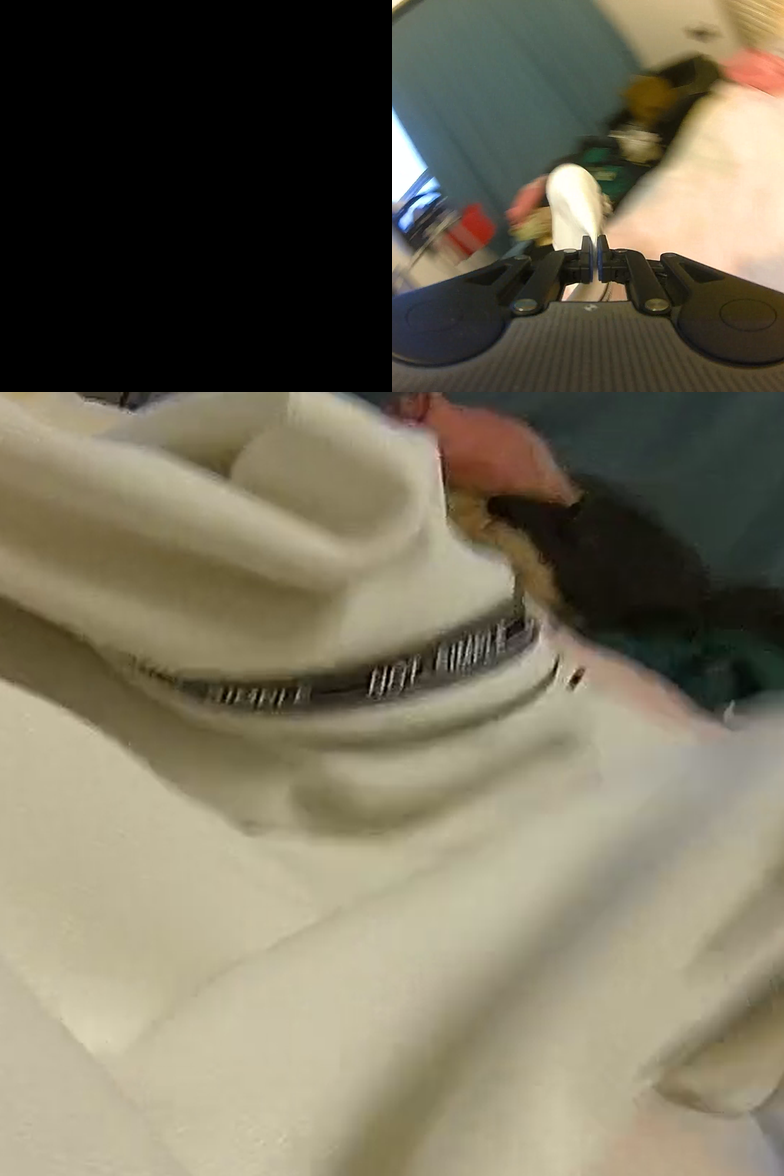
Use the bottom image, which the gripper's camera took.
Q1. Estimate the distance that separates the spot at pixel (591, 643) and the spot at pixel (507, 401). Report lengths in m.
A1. roughly 0.51m

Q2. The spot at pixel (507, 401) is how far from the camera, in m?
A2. roughly 1.56m

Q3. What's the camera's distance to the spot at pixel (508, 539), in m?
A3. roughly 1.29m

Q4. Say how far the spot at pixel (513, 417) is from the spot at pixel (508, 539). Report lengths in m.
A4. roughly 0.39m

